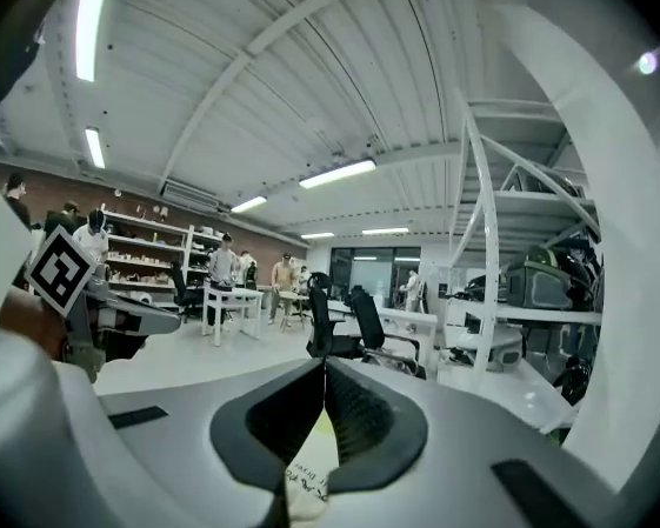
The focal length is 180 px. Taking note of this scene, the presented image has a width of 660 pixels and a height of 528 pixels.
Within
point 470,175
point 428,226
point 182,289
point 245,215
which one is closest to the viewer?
point 470,175

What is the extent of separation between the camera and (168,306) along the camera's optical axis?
9.592ft

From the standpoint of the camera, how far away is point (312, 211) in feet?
14.935

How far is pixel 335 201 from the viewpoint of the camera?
394.6 cm

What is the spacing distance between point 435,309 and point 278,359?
163.35 inches

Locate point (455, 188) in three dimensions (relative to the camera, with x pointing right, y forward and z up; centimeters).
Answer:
(222.4, 267.1, 135.0)

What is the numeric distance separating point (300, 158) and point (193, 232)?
2.883 m

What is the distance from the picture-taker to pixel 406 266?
458.2cm

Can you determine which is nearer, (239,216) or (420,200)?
(420,200)

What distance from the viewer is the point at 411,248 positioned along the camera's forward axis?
15.061 feet

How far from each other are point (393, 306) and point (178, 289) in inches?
195.16

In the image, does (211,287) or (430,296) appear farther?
(430,296)

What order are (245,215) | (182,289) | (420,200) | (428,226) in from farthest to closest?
1. (245,215)
2. (428,226)
3. (420,200)
4. (182,289)

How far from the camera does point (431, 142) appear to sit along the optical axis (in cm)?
183.8

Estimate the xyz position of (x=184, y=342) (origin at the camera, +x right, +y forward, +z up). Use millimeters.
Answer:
(-2020, 1911, -1075)

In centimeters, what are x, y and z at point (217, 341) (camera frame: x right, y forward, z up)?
(-155.0, 206.7, -105.6)

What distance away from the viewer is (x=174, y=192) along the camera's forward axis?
2.877 m

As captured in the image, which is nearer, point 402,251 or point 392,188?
point 392,188

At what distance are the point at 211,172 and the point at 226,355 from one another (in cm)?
317.3

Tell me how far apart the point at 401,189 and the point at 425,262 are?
7.416 feet

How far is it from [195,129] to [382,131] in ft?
8.071

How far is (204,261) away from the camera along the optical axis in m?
3.787

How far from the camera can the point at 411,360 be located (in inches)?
36.95
